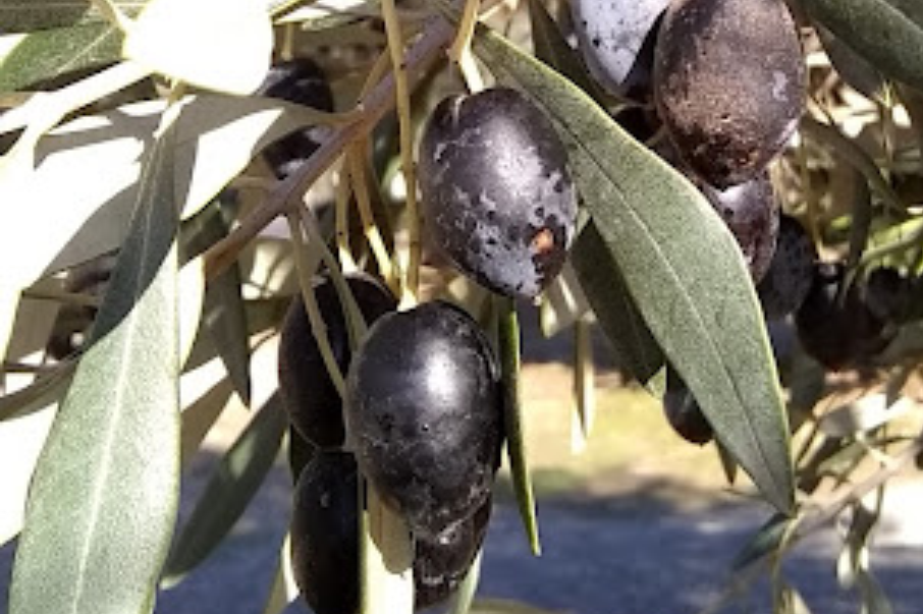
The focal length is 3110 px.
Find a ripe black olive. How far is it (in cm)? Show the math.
Pixel: (496, 190)
Edges: (472, 96), (530, 300)
Size in pixels = sqrt((530 - 472)**2 + (300 - 96)**2) = 212 px
True size ~ 1.9 cm
Depth = focal length * true size / size in pixels = 3110 * 1.9 / 212 = 27.9 cm
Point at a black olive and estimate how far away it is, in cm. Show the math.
Pixel: (426, 413)
Edges: (420, 307), (435, 533)
Size in pixels = sqrt((435 - 420)**2 + (533 - 307)**2) = 226 px
True size ~ 2.1 cm
Depth = focal length * true size / size in pixels = 3110 * 2.1 / 226 = 28.9 cm
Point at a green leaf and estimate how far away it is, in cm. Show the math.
Pixel: (661, 279)
Edges: (496, 35), (790, 505)
Size in pixels = sqrt((790 - 496)**2 + (505 - 35)**2) = 554 px
True size ~ 5.1 cm
Depth = focal length * true size / size in pixels = 3110 * 5.1 / 554 = 28.6 cm
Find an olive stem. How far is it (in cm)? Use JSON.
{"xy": [401, 123], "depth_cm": 27.7}
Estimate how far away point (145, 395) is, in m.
0.279
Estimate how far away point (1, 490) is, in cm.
31.6
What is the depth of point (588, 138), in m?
0.292
